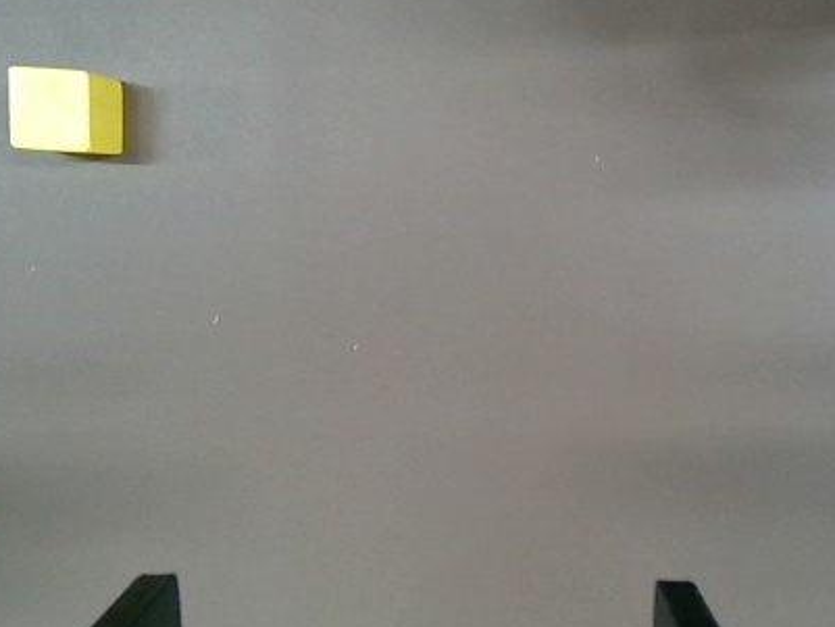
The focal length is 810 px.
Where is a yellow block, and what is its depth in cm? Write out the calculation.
Position in the image: (63, 107)
Edges: (65, 69), (65, 151)
Apparent size = 151 - 69 = 82 px
Real size ≈ 4.8 cm
Depth = focal length * real size / apparent size = 810 * 4.8 / 82 = 47.4 cm
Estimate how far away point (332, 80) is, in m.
0.529
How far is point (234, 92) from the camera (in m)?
0.531
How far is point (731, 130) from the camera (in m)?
0.529
